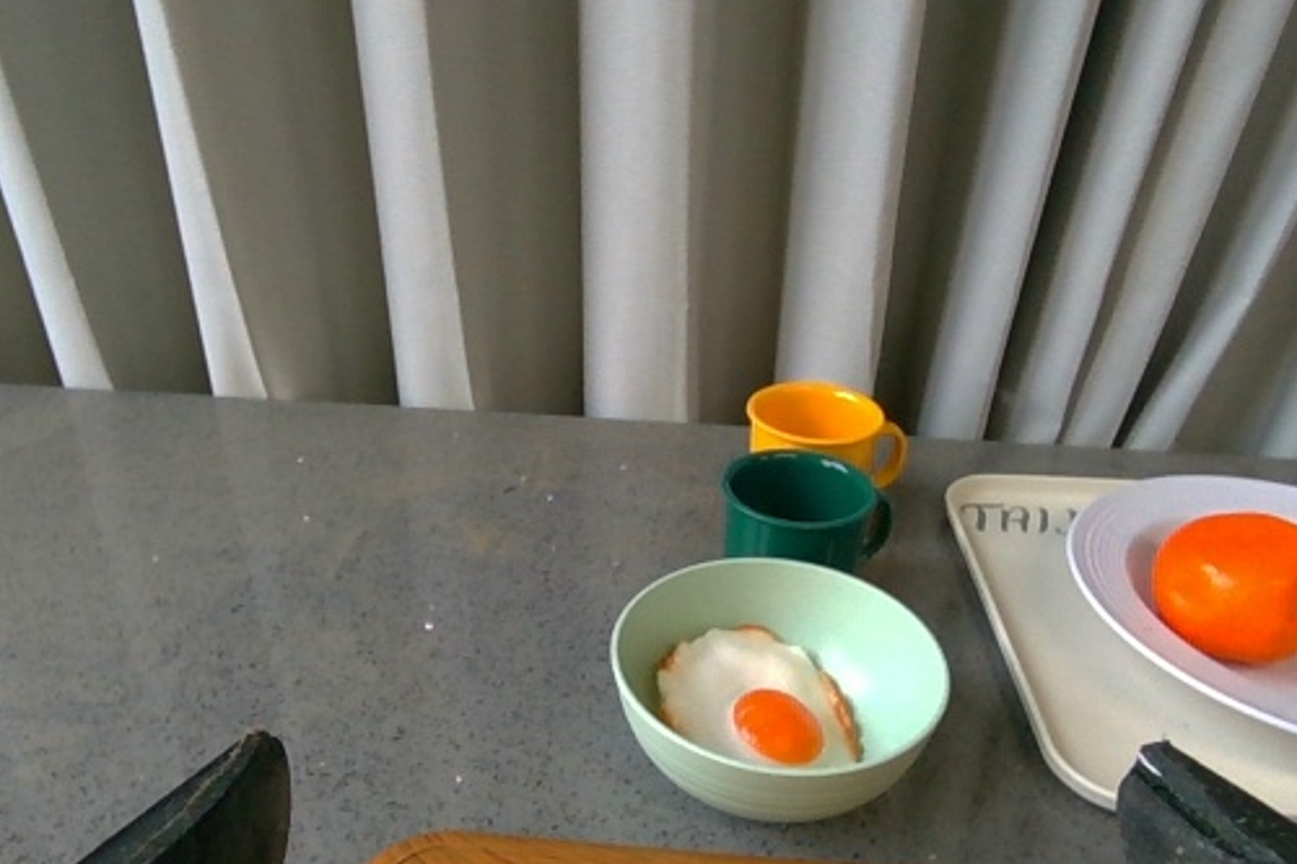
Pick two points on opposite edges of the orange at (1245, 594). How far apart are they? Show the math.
Physical size ≈ 7.1 cm
Endpoints: (1245, 512), (1245, 662)
Apparent size = 662 − 512 = 150 px
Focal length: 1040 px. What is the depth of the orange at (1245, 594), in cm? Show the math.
Depth = focal length × physical size ÷ apparent size = 1040 × 7.1 ÷ 150 = 49.2 cm
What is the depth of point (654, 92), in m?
0.564
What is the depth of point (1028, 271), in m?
0.647
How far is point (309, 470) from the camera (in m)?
0.644
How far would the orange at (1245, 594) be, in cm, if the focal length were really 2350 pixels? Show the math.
Depth = focal length × physical size ÷ apparent size = 2350 × 7.1 ÷ 150 = 111.2 cm
